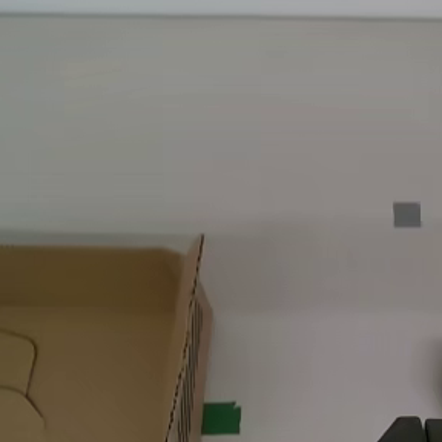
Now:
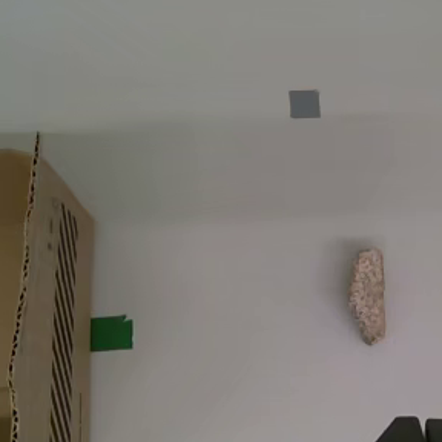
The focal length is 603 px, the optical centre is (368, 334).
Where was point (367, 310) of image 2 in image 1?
out of view
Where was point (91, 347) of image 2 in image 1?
[202, 431]
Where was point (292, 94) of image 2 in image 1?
[396, 205]
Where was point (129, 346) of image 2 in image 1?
[237, 431]
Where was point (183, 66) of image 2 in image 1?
[302, 181]
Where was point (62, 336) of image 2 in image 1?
[185, 418]
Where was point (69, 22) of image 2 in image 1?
[207, 143]
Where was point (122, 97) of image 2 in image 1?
[247, 206]
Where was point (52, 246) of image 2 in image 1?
[191, 333]
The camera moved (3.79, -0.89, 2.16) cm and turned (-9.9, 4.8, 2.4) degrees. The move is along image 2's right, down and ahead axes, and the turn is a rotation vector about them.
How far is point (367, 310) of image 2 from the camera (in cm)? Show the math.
Same point in image 1: out of view, so can't triangulate
Estimated depth: about 44.6 cm
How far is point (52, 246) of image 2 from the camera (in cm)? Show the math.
Same point in image 1: (191, 333)
Lens distortion: small
With the camera's turn undone = (191, 333) rotated by (9.9, -4.8, -2.4) degrees = (129, 235)
Shift in x = 129 - 52 = 77 px
Pixels from centre = 129 - 368 = -239 px
Depth = (focal length * move right - pixels from centre * move ahead) / shift = (603 * 3.79 - (-239) * 2.16) / 77 = (2285.37 - (-516.24)) / 77 = 2801.61 / 77 = 36.4 cm
